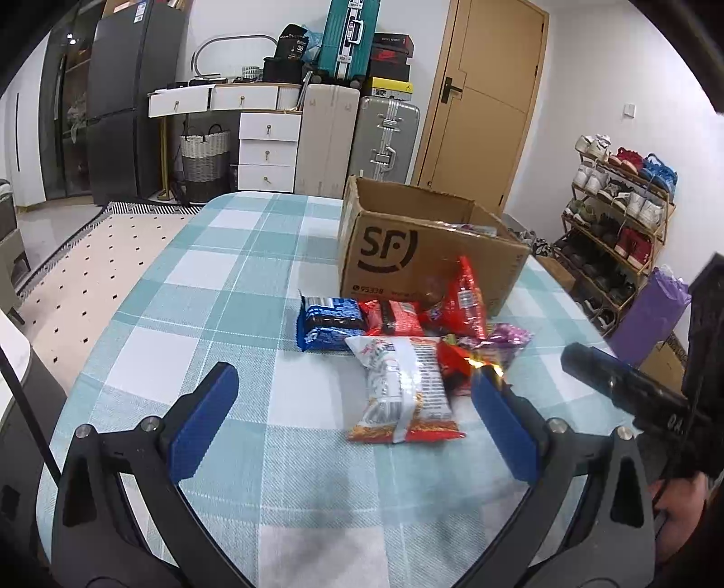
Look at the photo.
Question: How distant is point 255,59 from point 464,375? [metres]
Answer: Close to 2.16 m.

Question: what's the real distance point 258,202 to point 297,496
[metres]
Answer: Roughly 0.49 m in a straight line.

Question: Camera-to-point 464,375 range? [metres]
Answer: Close to 0.18 m.

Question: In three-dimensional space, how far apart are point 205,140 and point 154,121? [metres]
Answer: It's about 0.50 m.

